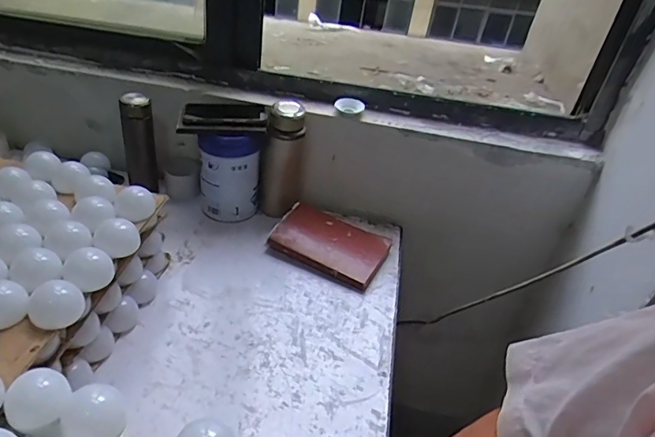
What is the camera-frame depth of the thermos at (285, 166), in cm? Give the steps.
Edge pixels: (287, 100), (276, 218)
Actual size across the line of sight ≈ 24.3 cm
Size in pixels = √((287 − 276)² + (218 − 100)²) = 119 px
Focal length ≈ 480 px
Distance from the camera = focal length × actual size ÷ size in pixels = 480 × 24.3 ÷ 119 = 98.0 cm
